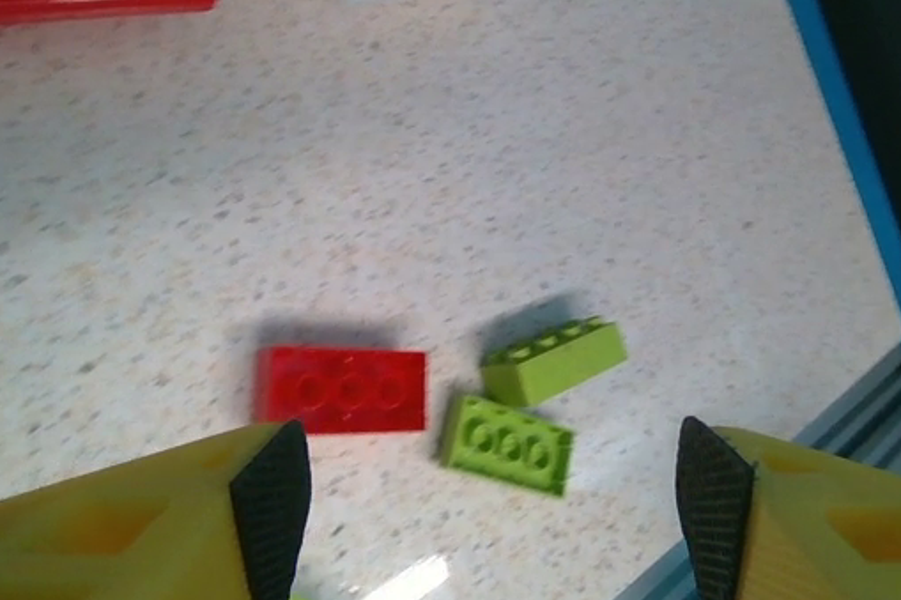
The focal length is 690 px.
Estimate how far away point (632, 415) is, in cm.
36.5
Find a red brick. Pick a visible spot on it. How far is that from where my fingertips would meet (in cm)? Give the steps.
Where the fingertips would meet: pixel (494, 461), depth ≈ 9.3 cm
Red brick: pixel (340, 388), depth ≈ 25.9 cm
Ahead = object depth − fingertip depth = 25.9 − 9.3 = 16.6 cm
Right of the fingertips ≈ -5.5 cm
Down from the fingertips ≈ 3.4 cm
Total distance = √(ahead² + right² + down²) = √(16.6² + (-5.5)² + 3.4²) = 17.8 cm
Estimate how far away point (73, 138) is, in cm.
24.5
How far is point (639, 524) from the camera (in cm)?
35.1
